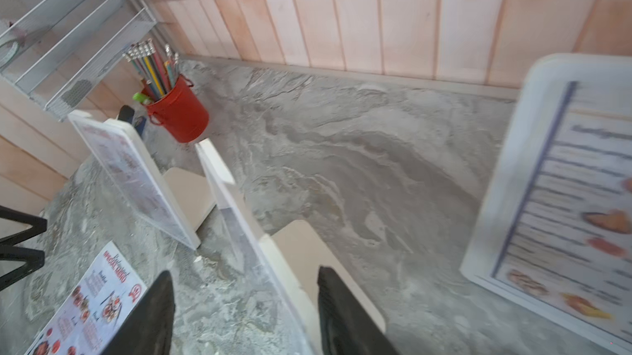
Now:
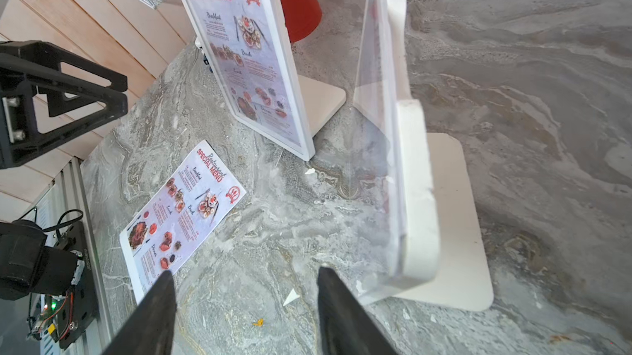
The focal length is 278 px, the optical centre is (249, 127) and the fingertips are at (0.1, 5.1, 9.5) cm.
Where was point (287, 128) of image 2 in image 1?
[174, 226]
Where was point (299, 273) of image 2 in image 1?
out of view
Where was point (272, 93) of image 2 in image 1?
[156, 201]
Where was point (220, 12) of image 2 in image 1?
[106, 144]
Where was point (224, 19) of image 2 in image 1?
[110, 149]
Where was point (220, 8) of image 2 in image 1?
[105, 142]
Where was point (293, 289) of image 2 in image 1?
out of view
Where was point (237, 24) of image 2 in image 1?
[119, 154]
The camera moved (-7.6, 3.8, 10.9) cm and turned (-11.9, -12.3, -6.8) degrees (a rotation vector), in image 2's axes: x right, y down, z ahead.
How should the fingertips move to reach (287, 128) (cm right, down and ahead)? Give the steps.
Match in image 1: (174, 226)
Lens distortion: small
Corrected for the turn = (174, 226) rotated by (11.9, 12.3, 6.8) degrees = (231, 157)
Shift in x = 231 - 287 = -56 px
Pixels from centre = 231 - 249 = -18 px
Depth = (focal length × move right - pixels from centre × move ahead) / shift = (278 × (-7.6) - (-18) × 10.9) / (-56) = (-2112.8 - (-196.2)) / (-56) = -1916.6 / (-56) = 34.2 cm
Right of the camera = (x - centre x) × depth / focal length = (287 - 249) × 34.2 / 278 = 4.7 cm
Down from the camera = (y - centre y) × depth / focal length = (128 - 127) × 34.2 / 278 = 0.1 cm
From the fingertips = (right, down, depth) - fingertips = (4.7, 0.1, 34.2) - (0.1, 5.1, 9.5) = (4.6, -5.0, 24.7) cm
Between the fingers? no
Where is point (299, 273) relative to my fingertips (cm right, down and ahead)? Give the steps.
Match in image 1: out of view, so can't triangulate
Estimated depth ≈ 29.9 cm
Right of the camera ≈ 5.4 cm
Down from the camera ≈ 14.7 cm
From the fingertips = (right, down, depth) - fingertips = (5.4, 14.7, 29.9) - (0.1, 5.1, 9.5) = (5.3, 9.6, 20.4) cm
Between the fingers? no
